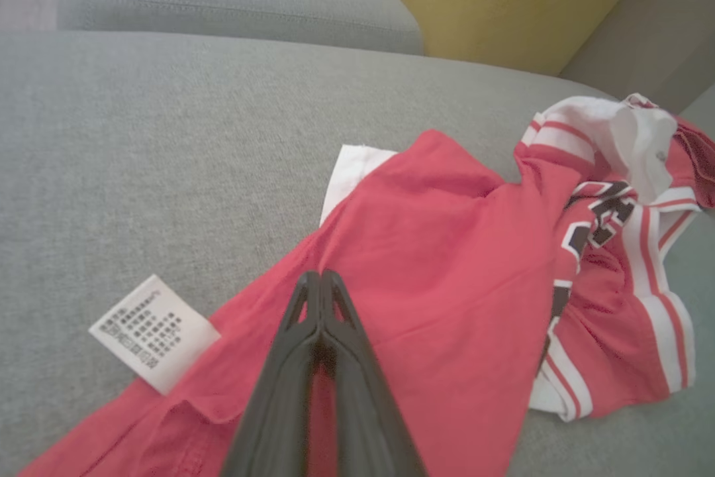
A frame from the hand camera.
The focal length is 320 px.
To fit around the label located at <154, 332>, the fingers should spread 3.1 cm.
Judging by eye, the label located at <154, 332> is 10.4 cm from the camera.
